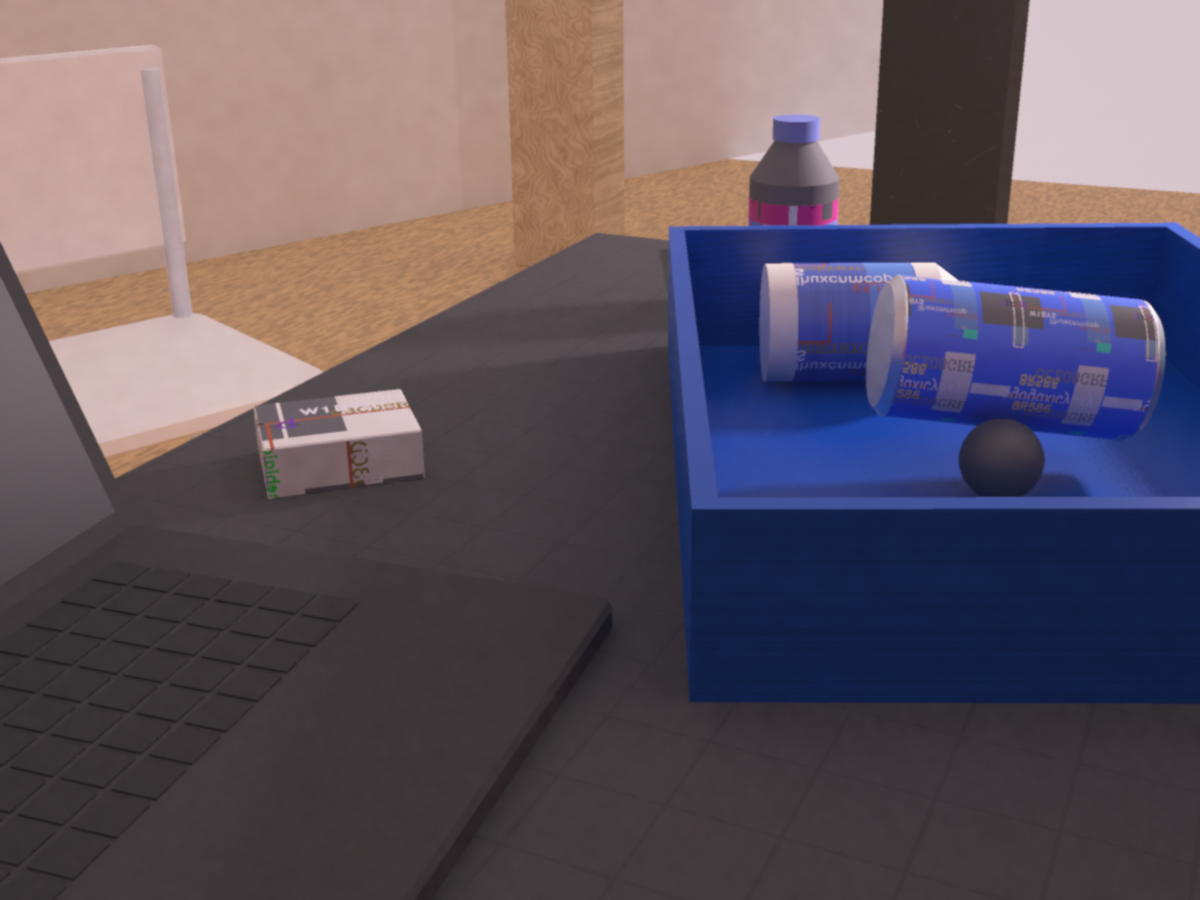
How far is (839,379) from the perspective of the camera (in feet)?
2.52

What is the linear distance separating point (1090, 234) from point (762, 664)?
1.487ft

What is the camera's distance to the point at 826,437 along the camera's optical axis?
2.319 ft

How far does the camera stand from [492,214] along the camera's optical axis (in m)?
4.72

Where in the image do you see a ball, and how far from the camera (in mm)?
(1001, 459), 611 mm

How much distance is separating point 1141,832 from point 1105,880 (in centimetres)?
2.8

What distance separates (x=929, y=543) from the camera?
46.2 cm

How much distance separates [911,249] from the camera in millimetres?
821

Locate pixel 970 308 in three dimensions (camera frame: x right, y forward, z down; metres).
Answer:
(0.166, 0.620, -0.063)

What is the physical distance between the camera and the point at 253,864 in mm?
392

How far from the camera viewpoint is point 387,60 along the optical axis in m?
4.44

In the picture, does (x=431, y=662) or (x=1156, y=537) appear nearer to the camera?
(x=1156, y=537)

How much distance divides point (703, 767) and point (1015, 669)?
11.7 cm

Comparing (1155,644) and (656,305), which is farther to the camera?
(656,305)

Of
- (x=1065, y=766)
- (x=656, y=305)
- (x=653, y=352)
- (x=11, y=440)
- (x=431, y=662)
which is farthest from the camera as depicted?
(x=656, y=305)

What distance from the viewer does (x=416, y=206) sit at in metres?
4.67

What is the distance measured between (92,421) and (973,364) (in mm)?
1317

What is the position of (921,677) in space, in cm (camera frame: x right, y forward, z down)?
(11.2, 48.1, 7.9)

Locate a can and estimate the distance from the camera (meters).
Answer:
[1014,357], 0.616 meters
